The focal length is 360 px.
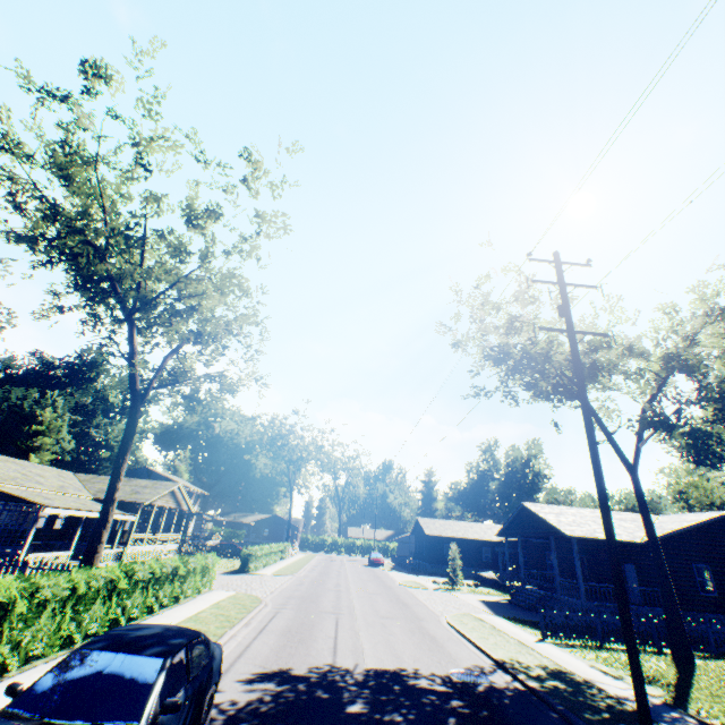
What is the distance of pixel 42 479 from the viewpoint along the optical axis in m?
27.2

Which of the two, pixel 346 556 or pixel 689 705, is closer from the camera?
pixel 689 705

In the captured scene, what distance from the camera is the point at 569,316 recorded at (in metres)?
10.7

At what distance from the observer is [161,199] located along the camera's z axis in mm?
17062

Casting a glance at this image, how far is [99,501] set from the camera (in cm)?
3086

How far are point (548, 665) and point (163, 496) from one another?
109ft

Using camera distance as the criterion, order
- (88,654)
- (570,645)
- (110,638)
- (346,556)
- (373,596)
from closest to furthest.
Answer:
(88,654) → (110,638) → (570,645) → (373,596) → (346,556)

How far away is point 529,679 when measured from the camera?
10.3m

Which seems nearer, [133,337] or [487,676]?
[487,676]

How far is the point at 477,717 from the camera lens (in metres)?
7.89

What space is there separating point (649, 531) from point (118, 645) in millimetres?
19973

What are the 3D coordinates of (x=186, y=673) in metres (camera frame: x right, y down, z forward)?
(-2.71, 4.78, 5.58)

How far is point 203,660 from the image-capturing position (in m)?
6.25

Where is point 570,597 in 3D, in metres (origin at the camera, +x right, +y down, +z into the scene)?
(12.46, 14.09, 21.73)

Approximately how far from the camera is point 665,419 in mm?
16375

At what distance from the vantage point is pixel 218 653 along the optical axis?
22.8 feet

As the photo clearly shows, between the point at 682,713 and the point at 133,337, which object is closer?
the point at 682,713

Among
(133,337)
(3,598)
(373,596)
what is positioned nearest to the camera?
(3,598)

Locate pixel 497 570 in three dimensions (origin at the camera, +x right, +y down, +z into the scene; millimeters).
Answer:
(17295, 26557, 46312)

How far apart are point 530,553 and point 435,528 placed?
15.1 metres

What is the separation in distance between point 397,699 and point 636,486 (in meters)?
15.2

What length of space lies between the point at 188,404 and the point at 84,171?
12488mm

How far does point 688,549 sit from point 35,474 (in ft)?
149
